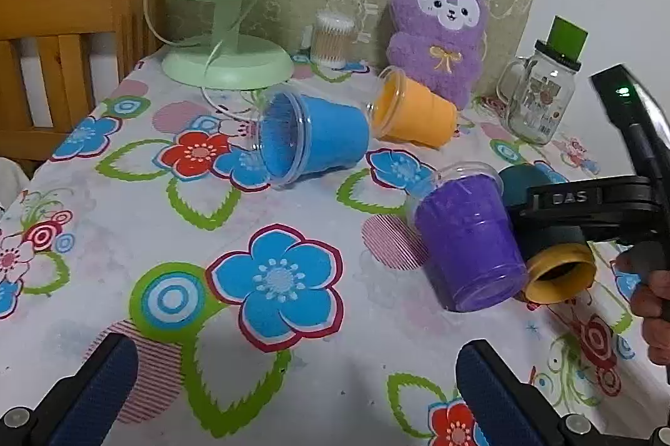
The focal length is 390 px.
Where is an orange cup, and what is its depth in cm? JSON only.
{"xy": [413, 109], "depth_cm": 34.7}
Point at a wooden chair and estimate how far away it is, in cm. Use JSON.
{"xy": [70, 77], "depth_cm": 54.5}
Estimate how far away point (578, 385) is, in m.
0.201
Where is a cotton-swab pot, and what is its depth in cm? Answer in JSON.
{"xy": [331, 39], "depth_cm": 49.3}
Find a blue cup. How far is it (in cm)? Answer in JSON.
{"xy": [312, 140], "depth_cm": 27.2}
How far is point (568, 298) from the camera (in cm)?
24.4
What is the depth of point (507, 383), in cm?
8.3
